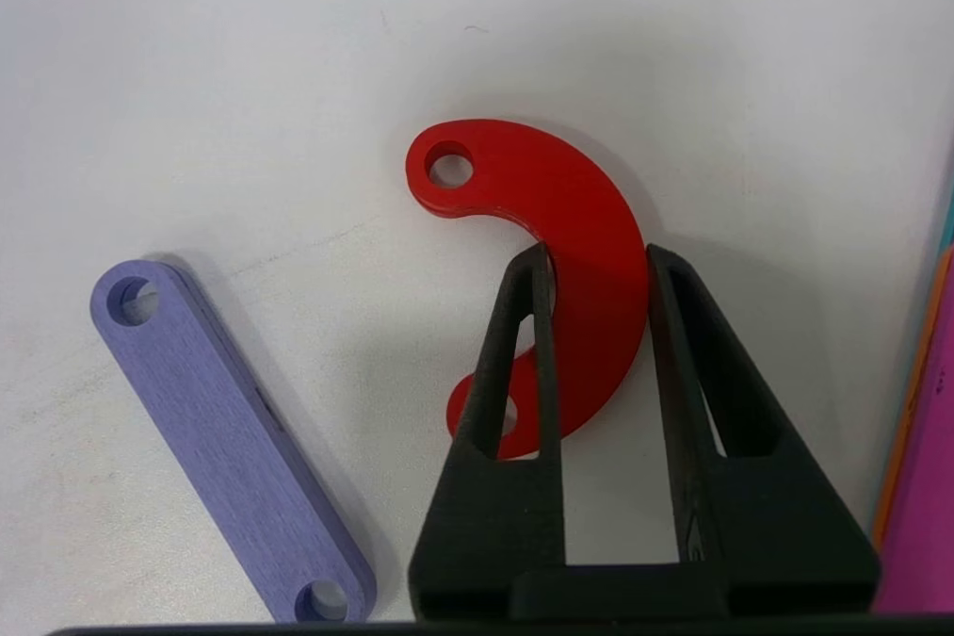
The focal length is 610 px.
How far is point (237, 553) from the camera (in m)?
0.116
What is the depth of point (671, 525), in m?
0.121
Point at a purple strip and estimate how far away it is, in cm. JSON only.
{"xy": [227, 438], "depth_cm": 11.8}
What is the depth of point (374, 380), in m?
0.126
